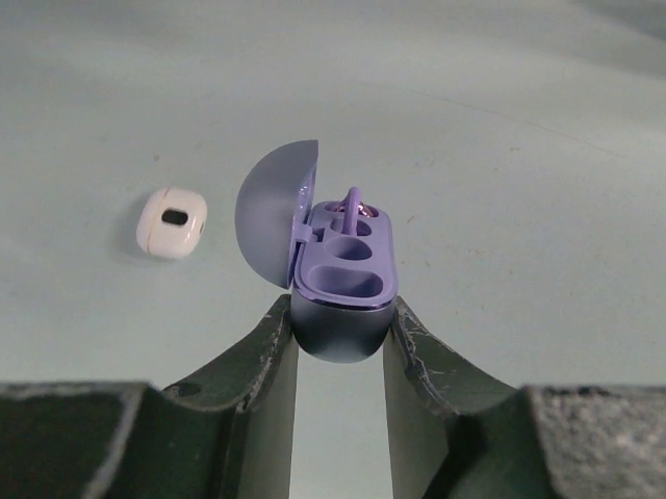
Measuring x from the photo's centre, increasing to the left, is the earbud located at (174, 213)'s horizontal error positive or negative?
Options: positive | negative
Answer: positive
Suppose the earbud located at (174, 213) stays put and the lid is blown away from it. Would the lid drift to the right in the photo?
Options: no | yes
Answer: yes
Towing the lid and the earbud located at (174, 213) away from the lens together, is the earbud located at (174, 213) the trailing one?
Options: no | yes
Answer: no
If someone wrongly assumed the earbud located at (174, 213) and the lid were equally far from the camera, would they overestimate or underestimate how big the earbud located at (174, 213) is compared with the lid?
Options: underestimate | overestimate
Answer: underestimate
